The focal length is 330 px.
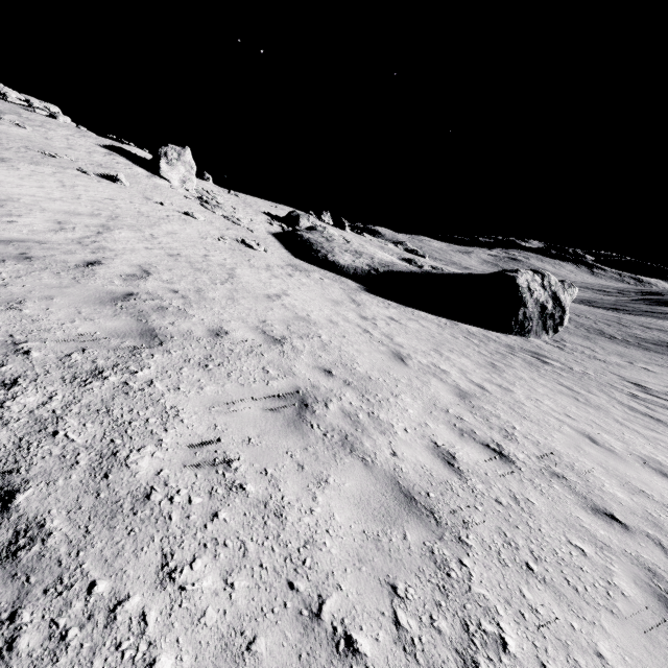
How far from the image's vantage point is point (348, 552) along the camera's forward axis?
2492mm

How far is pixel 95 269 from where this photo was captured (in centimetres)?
711

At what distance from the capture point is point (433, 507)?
128 inches

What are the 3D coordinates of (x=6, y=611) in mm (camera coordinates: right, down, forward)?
(-1598, 1353, 1631)

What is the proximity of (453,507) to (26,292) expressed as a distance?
6.52 m

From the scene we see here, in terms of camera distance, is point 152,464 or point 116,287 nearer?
point 152,464

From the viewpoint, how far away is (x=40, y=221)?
9586 mm

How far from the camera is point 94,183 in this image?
671 inches

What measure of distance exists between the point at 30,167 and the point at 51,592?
64.7ft

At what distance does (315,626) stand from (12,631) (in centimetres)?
149

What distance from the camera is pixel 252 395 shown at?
4.22m

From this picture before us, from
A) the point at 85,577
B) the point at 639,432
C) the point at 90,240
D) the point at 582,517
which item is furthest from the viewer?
the point at 90,240

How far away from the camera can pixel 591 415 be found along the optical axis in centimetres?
823

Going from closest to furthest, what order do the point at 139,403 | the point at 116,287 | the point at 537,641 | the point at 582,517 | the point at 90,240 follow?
1. the point at 537,641
2. the point at 139,403
3. the point at 582,517
4. the point at 116,287
5. the point at 90,240

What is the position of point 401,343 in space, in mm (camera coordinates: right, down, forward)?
(1938, 286, 9617)

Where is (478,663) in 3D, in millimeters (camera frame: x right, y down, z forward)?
(879, 2003, 2031)

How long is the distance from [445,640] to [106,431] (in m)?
2.99

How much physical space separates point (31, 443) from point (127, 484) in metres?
0.84

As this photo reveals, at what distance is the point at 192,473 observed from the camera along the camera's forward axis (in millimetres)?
2756

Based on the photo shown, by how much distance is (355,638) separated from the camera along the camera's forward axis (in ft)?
6.44

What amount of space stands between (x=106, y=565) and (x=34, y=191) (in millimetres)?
15481

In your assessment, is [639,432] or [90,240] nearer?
[639,432]
